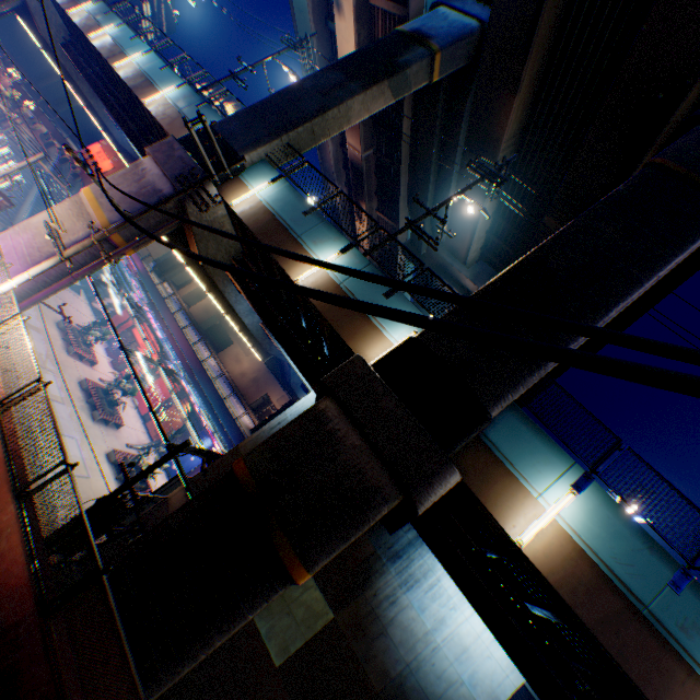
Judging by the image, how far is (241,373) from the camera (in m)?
57.4

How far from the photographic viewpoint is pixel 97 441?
2464cm

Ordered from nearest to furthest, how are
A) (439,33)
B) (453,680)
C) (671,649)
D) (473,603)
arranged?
(671,649) → (473,603) → (453,680) → (439,33)

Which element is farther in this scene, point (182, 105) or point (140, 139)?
point (140, 139)

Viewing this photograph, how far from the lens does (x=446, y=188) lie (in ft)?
81.1

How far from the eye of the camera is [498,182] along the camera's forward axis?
45.6 feet

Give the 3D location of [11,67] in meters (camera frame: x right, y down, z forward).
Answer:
(-52.74, -44.05, 54.53)

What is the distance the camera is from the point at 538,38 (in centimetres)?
1552

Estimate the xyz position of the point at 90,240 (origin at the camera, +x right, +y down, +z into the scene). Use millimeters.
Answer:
(-7306, -3092, 9844)

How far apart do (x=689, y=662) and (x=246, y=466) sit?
33.7 ft

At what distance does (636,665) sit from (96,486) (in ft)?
85.2

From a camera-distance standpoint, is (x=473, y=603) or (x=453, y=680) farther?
(x=453, y=680)

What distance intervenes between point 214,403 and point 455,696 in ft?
89.0

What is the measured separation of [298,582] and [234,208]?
1321cm

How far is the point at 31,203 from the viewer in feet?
115

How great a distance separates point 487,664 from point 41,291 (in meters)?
23.0

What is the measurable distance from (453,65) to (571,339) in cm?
1631

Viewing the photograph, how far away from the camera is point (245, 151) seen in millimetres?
14797

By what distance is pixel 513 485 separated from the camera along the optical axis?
29.0 feet

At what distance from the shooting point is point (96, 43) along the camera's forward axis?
72.7 ft

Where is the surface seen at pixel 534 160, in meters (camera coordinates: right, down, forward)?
(10.64, -10.95, 20.20)

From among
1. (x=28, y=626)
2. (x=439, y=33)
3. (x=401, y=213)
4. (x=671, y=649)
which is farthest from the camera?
(x=401, y=213)

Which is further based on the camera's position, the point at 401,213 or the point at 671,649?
the point at 401,213
